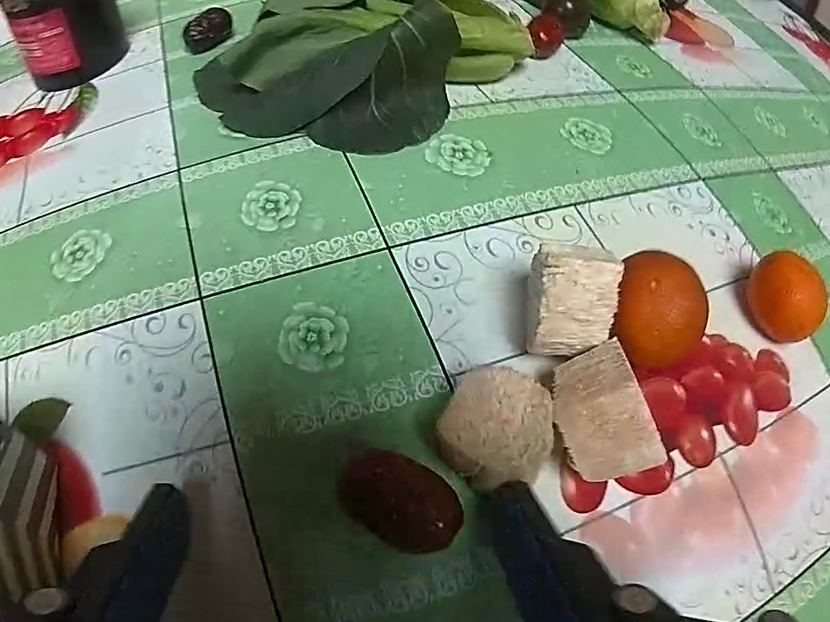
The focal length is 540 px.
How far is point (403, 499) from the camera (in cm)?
11.2
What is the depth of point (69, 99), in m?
0.222
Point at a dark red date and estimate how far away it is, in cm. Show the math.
Location: (401, 512)
Edge pixels: (344, 463), (455, 537)
Apparent span = √((455 − 344)² + (537 − 463)²) = 133 px
True span ≈ 2.9 cm
Depth = focal length × true span / apparent span = 540 × 2.9 / 133 = 11.8 cm
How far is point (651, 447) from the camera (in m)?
0.106
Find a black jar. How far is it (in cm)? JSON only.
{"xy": [68, 20], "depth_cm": 19.7}
